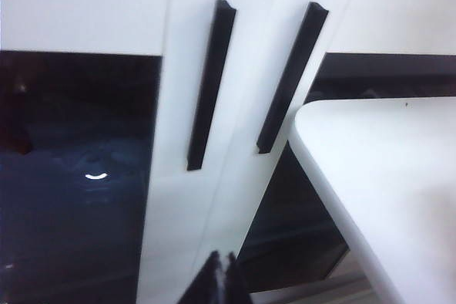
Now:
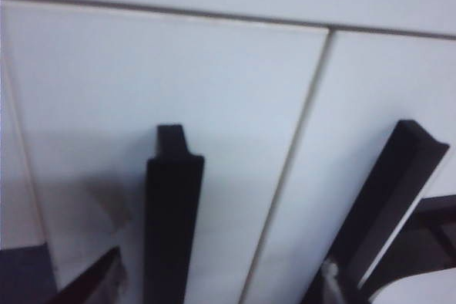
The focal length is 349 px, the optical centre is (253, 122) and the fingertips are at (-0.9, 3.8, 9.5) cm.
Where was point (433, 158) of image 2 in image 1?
[322, 18]
